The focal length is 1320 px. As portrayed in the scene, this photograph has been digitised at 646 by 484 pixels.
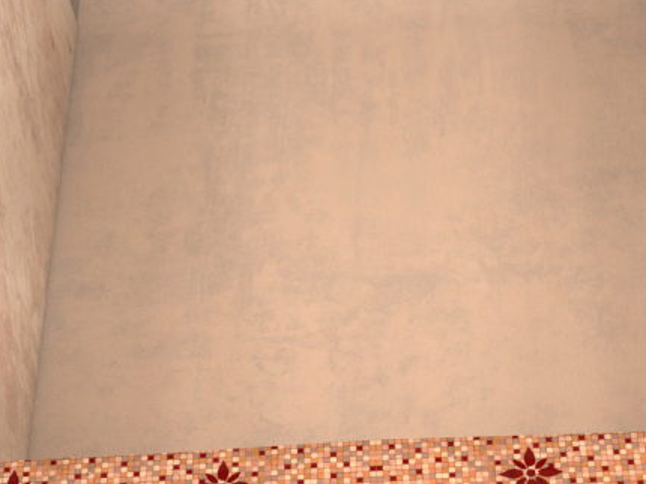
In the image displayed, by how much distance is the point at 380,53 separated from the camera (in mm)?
8875

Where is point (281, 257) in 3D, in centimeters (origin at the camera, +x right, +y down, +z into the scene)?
(-24, 10, 788)

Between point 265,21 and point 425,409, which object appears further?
point 265,21

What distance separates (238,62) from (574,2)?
2.22 m

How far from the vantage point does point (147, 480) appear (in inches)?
140

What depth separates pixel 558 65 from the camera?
869 cm

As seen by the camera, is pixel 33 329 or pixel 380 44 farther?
pixel 380 44

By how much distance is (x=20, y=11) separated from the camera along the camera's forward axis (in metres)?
7.90

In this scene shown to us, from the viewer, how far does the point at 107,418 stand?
7262 mm

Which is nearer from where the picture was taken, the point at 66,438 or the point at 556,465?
the point at 556,465

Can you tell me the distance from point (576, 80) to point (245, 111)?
2.08 metres

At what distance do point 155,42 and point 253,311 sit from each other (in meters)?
2.29

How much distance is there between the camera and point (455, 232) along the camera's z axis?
7895mm

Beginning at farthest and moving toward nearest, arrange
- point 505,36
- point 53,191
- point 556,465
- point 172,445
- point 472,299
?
point 505,36, point 53,191, point 472,299, point 172,445, point 556,465

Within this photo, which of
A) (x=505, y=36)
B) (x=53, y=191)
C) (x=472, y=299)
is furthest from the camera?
(x=505, y=36)

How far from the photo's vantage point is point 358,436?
23.1ft

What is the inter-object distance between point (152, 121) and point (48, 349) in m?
1.77

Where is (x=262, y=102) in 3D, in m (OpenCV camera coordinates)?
(-0.37, -0.84, 8.69)

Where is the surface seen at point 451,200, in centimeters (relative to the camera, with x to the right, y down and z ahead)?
(76, -24, 805)

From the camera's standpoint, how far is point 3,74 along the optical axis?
24.4 feet

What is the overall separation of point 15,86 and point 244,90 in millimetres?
1617

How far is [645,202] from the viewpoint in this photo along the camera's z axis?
7919mm

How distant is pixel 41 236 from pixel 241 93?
5.48 ft
